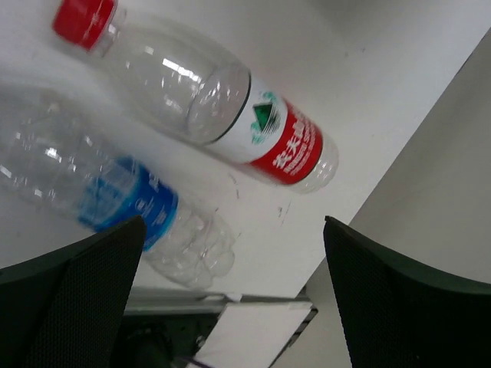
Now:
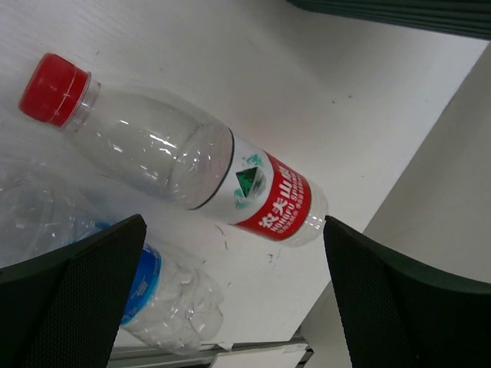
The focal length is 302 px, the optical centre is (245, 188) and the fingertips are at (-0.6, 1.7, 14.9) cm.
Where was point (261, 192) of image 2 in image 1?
[275, 128]
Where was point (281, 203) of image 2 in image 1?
[295, 142]
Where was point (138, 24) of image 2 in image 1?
out of view
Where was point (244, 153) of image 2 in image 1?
[260, 89]
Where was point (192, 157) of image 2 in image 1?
[212, 89]
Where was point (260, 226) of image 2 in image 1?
[273, 166]
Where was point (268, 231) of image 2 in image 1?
[280, 173]
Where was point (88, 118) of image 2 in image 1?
[114, 45]
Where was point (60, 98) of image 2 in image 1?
[89, 20]
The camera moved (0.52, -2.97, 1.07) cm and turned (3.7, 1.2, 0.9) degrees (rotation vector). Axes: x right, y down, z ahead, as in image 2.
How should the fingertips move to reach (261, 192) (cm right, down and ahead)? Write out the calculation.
Same point in image 1: (275, 128)
Lens distortion: small
Corrected for the turn = (275, 128) rotated by (-3.7, -1.2, -0.9) degrees = (268, 148)
Parallax in y = 148 - 192 = -44 px
Pixels from centre = 148 - 188 = -40 px
Depth = (focal length × move down - pixels from centre × move ahead) / parallax = (302 × (-2.97) - (-40) × 1.07) / (-44) = (-896.94 - (-42.8)) / (-44) = -854.14 / (-44) = 19.4 cm
Right of the camera = (x - centre x) × depth / focal length = (261 - 245) × 19.4 / 302 = 1.0 cm
Down from the camera = (y - centre y) × depth / focal length = (192 - 188) × 19.4 / 302 = 0.3 cm
Offset = (right, down, depth) - fingertips = (1.0, 0.3, 19.4) - (-0.6, 1.7, 14.9) = (1.6, -1.4, 4.5) cm
Between the fingers? no
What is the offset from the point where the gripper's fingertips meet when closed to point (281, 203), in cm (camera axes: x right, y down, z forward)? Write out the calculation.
Same point in image 1: (295, 142)
Lens distortion: small
Corrected for the turn = (295, 142) rotated by (-3.7, -1.2, -0.9) degrees = (288, 161)
Parallax in y = 161 - 203 = -42 px
Pixels from centre = 161 - 188 = -27 px
Depth = (focal length × move down - pixels from centre × move ahead) / parallax = (302 × (-2.97) - (-27) × 1.07) / (-42) = (-896.94 - (-28.89)) / (-42) = -868.05 / (-42) = 20.7 cm
Right of the camera = (x - centre x) × depth / focal length = (281 - 245) × 20.7 / 302 = 2.5 cm
Down from the camera = (y - centre y) × depth / focal length = (203 - 188) × 20.7 / 302 = 1.0 cm
Offset = (right, down, depth) - fingertips = (2.5, 1.0, 20.7) - (-0.6, 1.7, 14.9) = (3.1, -0.7, 5.8) cm
Between the fingers? no
